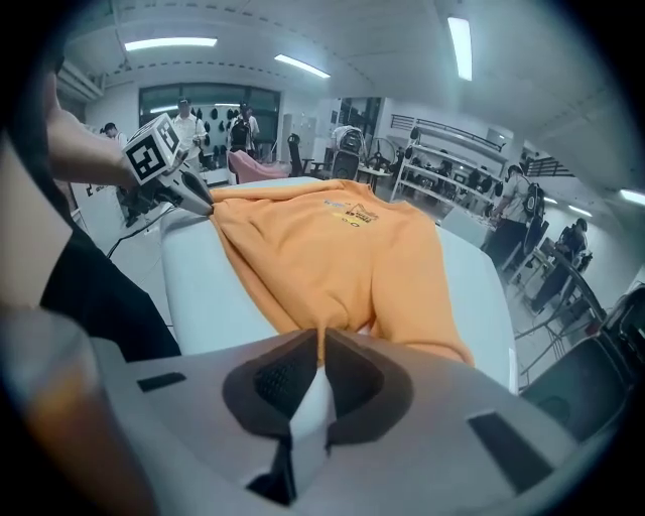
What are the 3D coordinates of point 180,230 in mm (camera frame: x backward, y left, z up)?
(-226, 265, 49)

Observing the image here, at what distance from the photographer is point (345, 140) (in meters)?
1.52

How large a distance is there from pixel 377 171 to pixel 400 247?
244.5cm

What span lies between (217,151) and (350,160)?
3555 millimetres

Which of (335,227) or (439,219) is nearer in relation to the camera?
(335,227)

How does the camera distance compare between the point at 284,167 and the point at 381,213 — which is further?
the point at 284,167

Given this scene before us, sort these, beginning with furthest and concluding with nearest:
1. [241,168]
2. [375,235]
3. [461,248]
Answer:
[241,168]
[461,248]
[375,235]

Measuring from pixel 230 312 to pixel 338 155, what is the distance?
195.8 cm

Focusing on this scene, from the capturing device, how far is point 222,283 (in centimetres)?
15.3

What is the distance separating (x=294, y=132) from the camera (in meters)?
3.45

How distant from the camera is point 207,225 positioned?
248 millimetres

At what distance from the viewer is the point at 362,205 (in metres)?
0.40

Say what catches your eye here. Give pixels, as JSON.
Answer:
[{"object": "orange hem", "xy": [324, 242]}]

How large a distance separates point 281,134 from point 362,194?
474.3 centimetres

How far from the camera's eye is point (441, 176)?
7.378 ft

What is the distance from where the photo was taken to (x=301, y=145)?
382.6 cm

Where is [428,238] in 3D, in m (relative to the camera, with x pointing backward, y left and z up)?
(-0.265, -0.215, 0.036)

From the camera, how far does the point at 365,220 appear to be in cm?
31.1
